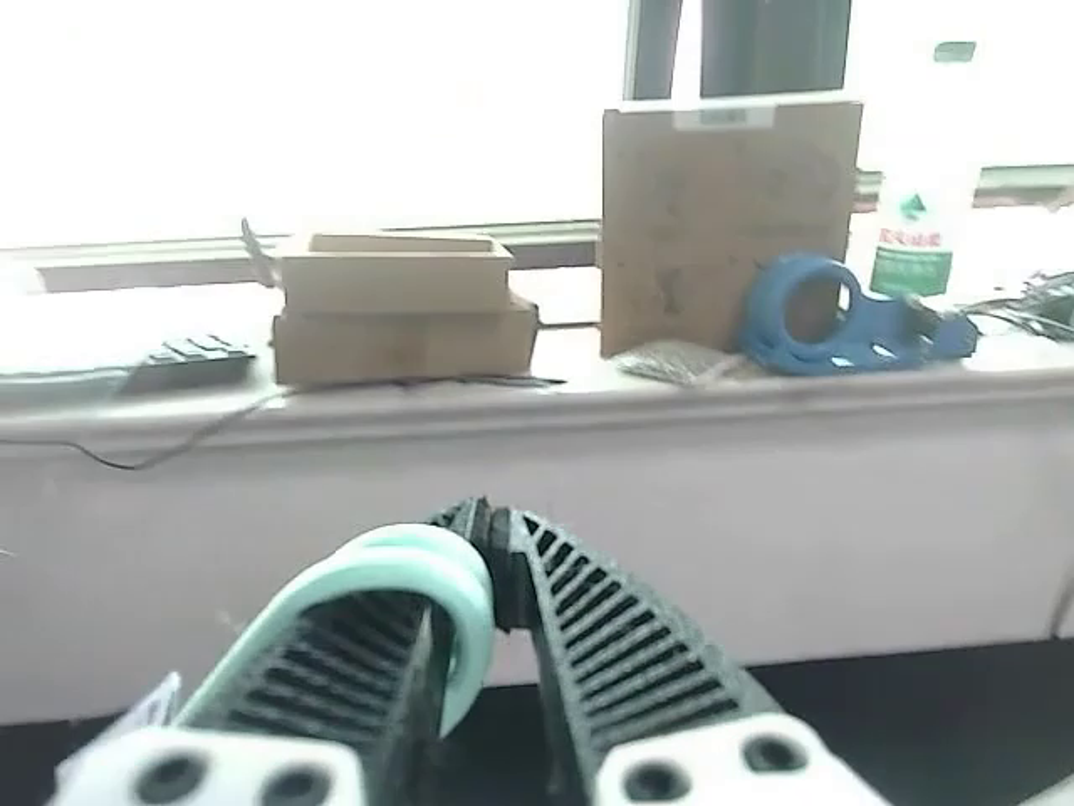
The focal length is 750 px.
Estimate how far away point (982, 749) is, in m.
0.58
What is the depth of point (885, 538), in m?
0.59
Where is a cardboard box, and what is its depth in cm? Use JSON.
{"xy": [732, 183], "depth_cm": 55.1}
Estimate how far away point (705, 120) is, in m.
0.53
